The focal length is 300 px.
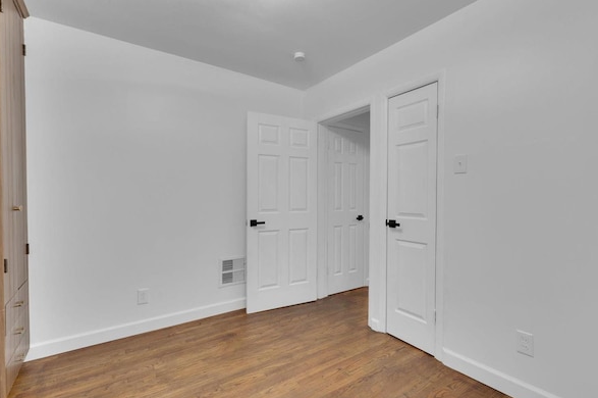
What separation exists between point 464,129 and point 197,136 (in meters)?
2.30

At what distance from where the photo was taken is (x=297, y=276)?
3.27 m

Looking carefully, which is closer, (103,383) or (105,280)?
(103,383)

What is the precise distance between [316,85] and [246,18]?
139 cm

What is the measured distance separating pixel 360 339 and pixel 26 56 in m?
3.34

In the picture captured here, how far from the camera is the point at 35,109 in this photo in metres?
2.24

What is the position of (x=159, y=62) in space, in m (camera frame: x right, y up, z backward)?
(-1.26, 1.23, -2.73)

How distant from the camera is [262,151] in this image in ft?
10.1

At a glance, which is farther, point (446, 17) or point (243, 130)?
point (243, 130)

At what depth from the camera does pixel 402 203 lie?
95.1 inches

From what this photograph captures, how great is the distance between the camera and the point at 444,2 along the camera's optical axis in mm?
1952

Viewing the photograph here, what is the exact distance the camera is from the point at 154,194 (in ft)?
8.82

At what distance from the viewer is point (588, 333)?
4.81 ft

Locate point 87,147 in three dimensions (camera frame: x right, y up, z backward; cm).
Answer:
(-170, 41, -242)

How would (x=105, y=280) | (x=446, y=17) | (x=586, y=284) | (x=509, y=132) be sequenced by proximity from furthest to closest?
(x=105, y=280), (x=446, y=17), (x=509, y=132), (x=586, y=284)

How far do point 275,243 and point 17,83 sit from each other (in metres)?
2.27

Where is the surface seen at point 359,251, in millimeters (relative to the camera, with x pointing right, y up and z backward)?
(787, -684, -3842)

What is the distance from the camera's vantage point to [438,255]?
6.98 ft

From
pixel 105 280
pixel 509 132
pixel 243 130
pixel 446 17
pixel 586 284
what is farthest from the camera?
pixel 243 130

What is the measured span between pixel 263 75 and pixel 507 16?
219 cm

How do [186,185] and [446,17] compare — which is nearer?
[446,17]

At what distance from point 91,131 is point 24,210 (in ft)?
2.63

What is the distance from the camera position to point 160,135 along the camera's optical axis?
107 inches
